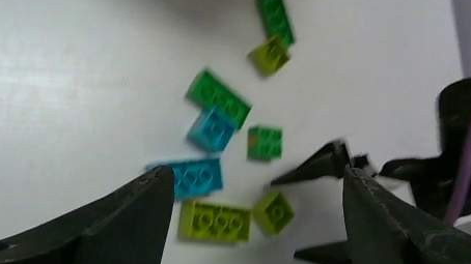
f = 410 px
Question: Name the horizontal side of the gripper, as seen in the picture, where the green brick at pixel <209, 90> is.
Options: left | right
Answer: left

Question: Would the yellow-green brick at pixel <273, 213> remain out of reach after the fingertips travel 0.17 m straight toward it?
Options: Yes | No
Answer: Yes

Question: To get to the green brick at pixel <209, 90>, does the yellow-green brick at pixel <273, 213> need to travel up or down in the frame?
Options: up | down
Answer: up

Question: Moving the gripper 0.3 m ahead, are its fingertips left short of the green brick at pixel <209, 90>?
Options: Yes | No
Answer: No

